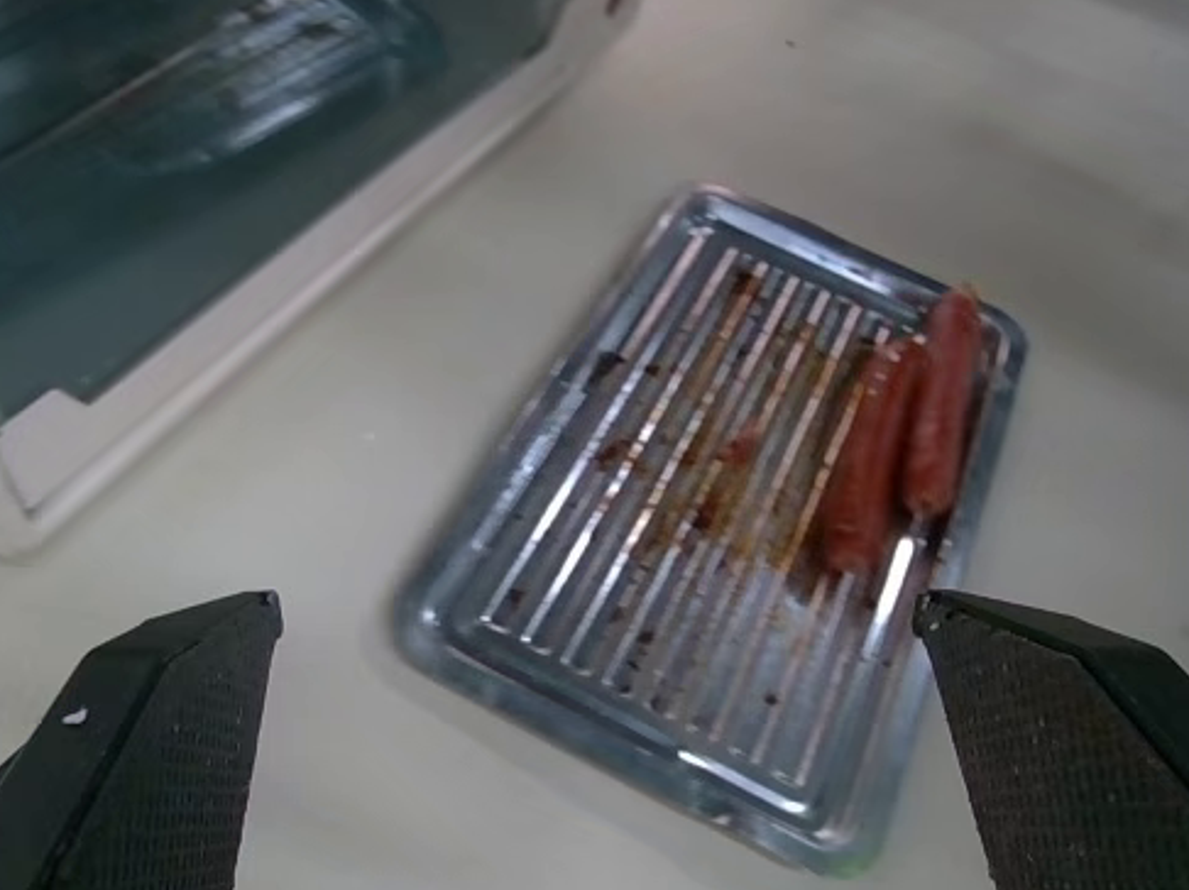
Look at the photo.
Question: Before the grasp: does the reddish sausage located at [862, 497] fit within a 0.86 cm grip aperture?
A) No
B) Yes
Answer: A

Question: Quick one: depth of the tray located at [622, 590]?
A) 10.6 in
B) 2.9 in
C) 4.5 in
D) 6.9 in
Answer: A

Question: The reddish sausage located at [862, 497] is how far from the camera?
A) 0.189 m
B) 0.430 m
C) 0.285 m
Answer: C

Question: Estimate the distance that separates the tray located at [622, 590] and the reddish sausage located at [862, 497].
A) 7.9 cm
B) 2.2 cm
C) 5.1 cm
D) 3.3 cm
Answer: A

